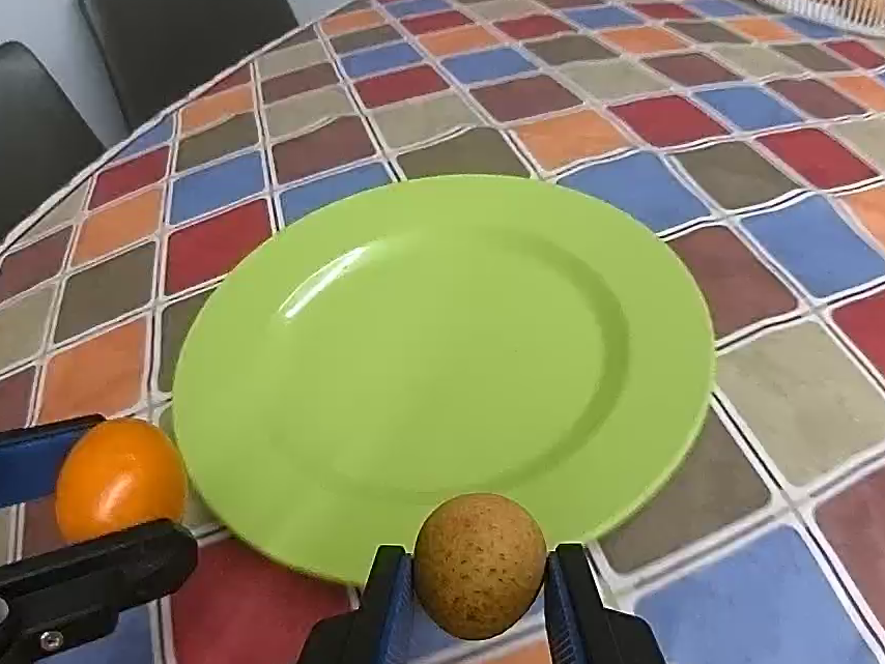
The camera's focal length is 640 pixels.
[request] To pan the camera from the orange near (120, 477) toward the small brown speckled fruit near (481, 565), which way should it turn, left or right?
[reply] Right
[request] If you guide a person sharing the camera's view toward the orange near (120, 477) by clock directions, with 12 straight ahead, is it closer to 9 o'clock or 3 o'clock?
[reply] 9 o'clock
